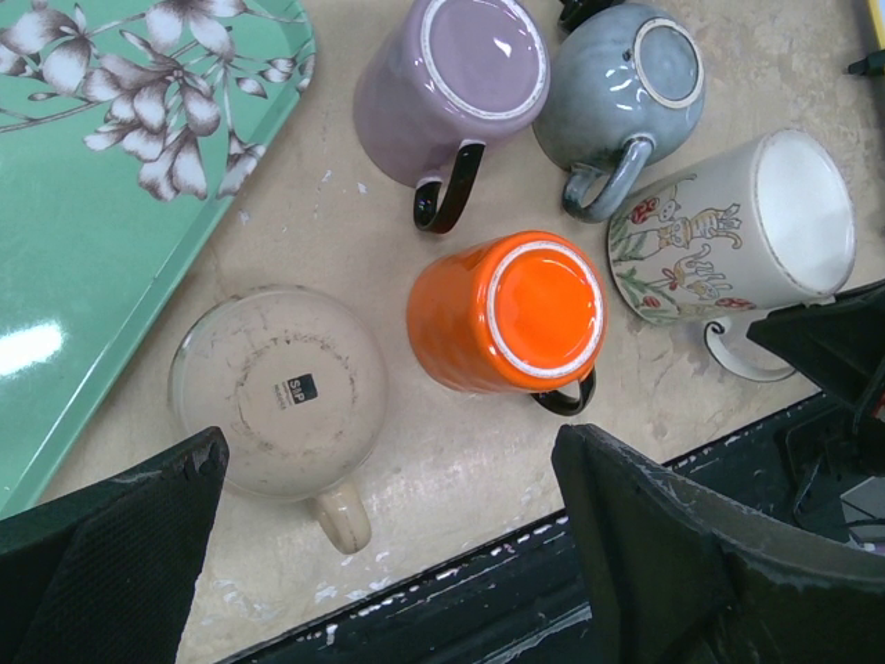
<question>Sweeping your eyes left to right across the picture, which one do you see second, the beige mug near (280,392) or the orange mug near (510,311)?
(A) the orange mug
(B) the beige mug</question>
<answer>A</answer>
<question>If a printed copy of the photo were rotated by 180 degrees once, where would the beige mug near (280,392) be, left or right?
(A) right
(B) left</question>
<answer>A</answer>
